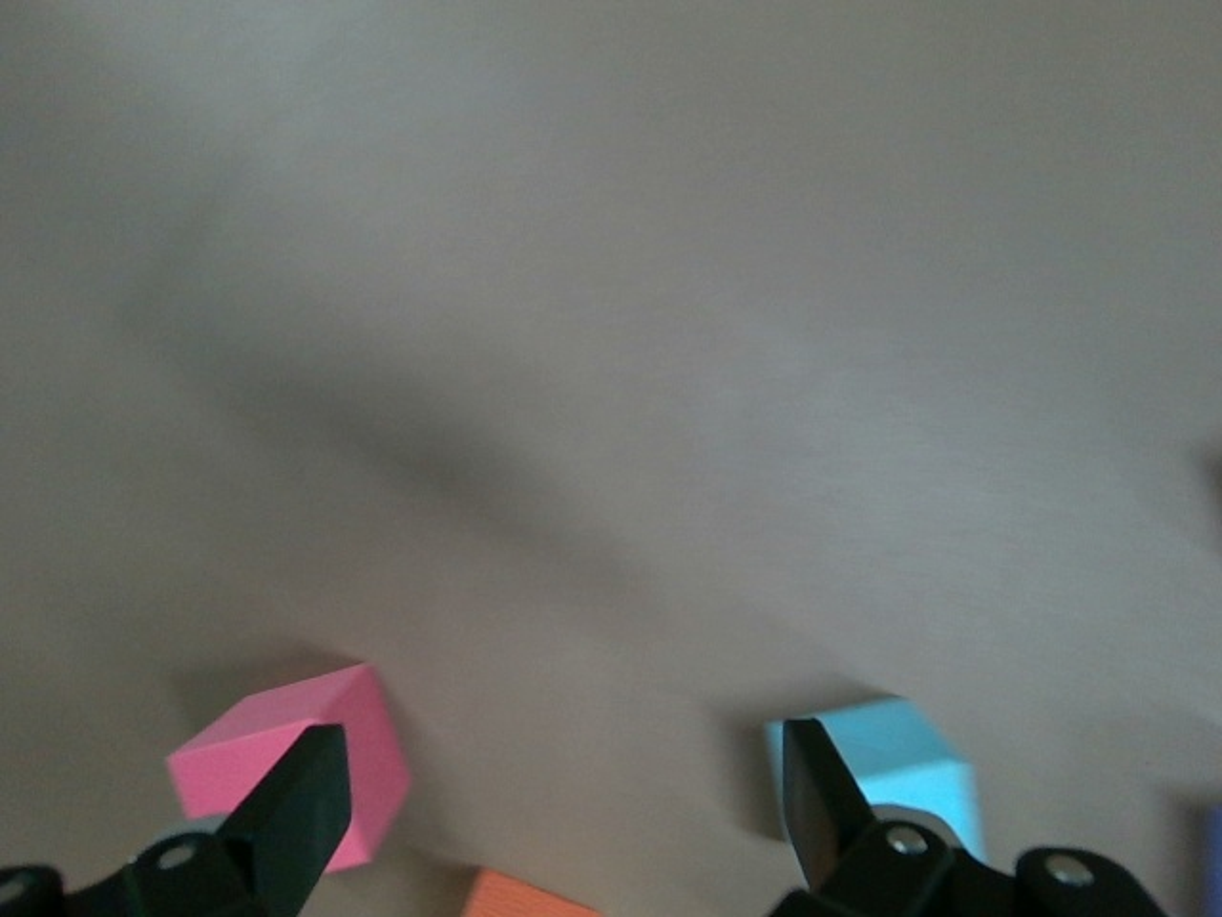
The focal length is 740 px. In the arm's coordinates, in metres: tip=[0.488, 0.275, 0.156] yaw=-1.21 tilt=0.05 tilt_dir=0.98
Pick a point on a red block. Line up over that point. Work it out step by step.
Red block: at (373, 774)
Where the gripper would land: (598, 570)
Gap right in the picture ≈ -0.093 m
Gap up in the picture ≈ -0.079 m
Picture right, in the arm's axes = (cos(yaw), sin(yaw)) = (cos(-1.21), sin(-1.21)) = (0.353, -0.936)
Picture up, in the arm's axes = (-sin(yaw), cos(yaw)) = (0.936, 0.353)
Move = gap right × picture right + gap up × picture up = -0.093 × (0.353, -0.936) + (-0.079) × (0.936, 0.353) = (-0.107, 0.059) m
Target = tip + move = (0.488, 0.275) + (-0.107, 0.059) = (0.381, 0.334) m
Distance to move = √((-0.107)² + 0.059²) = 0.122 m
Lined up to begin with (within 0.02 m)? 0.122 ≥ 0.02, so no
